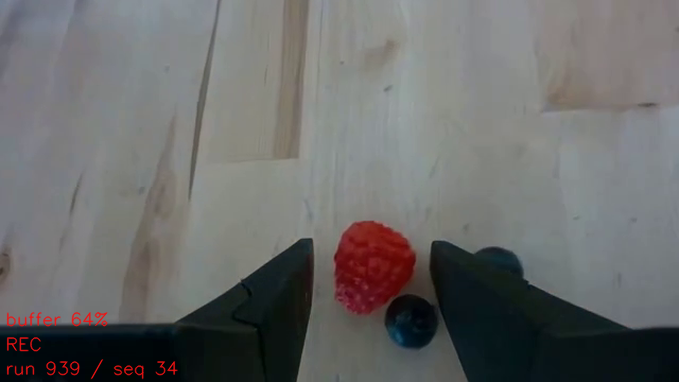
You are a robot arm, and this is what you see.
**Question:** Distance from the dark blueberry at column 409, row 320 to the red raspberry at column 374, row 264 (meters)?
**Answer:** Approximately 0.020 m

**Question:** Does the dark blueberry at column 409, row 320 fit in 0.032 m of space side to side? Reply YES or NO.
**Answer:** YES

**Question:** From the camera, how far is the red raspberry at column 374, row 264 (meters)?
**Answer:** Approximately 0.097 m

